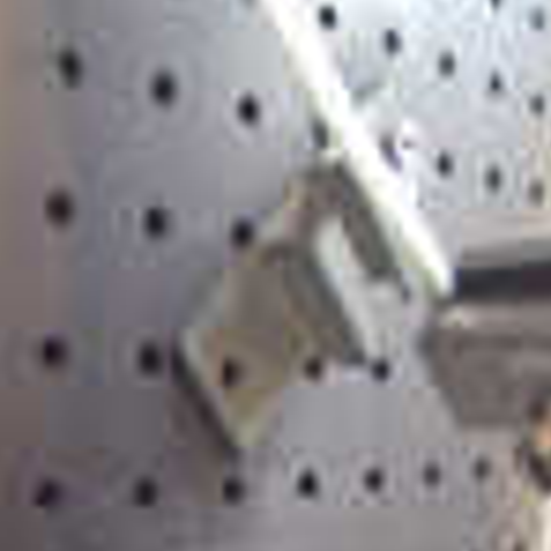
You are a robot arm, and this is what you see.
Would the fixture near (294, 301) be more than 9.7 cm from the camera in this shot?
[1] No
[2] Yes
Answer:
[2]
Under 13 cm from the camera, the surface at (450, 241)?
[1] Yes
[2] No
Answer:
[2]
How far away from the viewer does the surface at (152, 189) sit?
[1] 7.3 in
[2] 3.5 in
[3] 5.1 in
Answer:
[1]
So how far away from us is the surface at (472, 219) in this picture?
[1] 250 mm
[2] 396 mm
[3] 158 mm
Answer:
[1]
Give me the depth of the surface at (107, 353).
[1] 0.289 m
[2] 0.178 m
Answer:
[2]
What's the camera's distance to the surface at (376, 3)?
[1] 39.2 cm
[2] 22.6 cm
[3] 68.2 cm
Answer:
[2]
